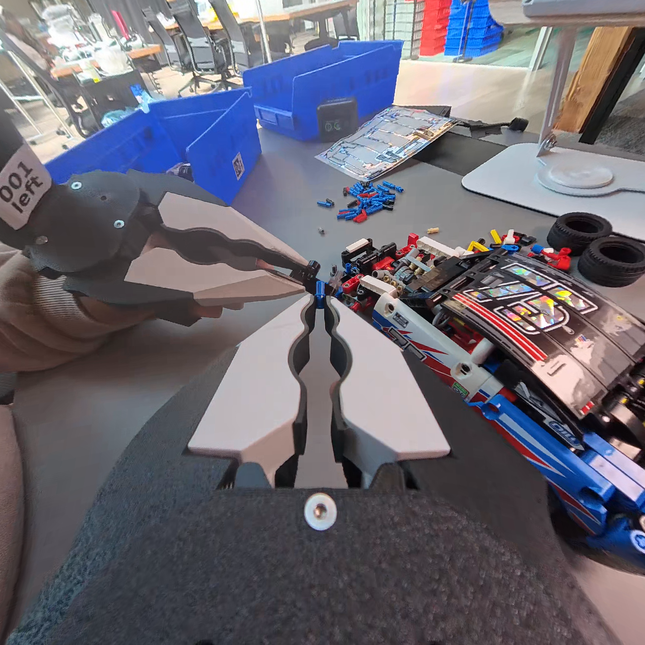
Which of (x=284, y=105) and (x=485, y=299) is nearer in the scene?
(x=485, y=299)

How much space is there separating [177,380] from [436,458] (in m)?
0.235

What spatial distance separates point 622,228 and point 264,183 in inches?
18.40

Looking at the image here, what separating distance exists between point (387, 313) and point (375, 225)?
7.19 inches

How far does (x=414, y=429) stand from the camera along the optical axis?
2.69 inches

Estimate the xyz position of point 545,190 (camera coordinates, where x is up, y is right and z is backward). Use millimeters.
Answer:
(161, 272, -331)

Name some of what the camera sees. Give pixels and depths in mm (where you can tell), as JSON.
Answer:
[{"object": "grey table", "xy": [265, 164], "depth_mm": 516}, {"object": "foil sticker sheet", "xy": [387, 143], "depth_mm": 452}, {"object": "blue pin", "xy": [319, 292]}]

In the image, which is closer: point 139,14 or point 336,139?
point 336,139

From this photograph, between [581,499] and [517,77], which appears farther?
[517,77]

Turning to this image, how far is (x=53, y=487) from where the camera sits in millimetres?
194

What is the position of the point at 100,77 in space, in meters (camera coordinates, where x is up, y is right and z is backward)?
(1.650, -1.489, -1.819)

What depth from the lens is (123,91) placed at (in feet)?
6.482

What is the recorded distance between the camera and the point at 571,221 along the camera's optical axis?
0.269 m

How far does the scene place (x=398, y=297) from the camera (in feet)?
0.698

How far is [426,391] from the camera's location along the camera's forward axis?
79mm

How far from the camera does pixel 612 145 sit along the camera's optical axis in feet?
5.583

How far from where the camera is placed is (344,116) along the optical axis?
49.9 centimetres

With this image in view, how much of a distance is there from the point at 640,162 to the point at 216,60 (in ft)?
15.406
